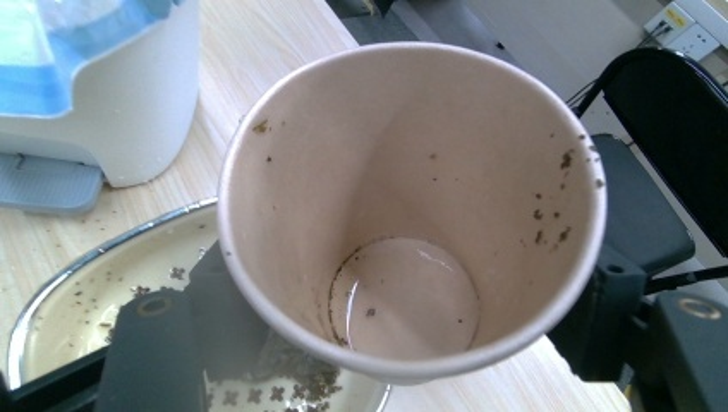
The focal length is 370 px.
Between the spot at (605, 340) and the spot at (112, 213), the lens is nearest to the spot at (605, 340).
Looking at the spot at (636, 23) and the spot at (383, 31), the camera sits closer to the spot at (636, 23).
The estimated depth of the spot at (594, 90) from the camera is eighty-one centimetres.
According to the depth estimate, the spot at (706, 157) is sixty-three centimetres from the camera.
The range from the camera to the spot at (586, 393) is thirty-seven centimetres.
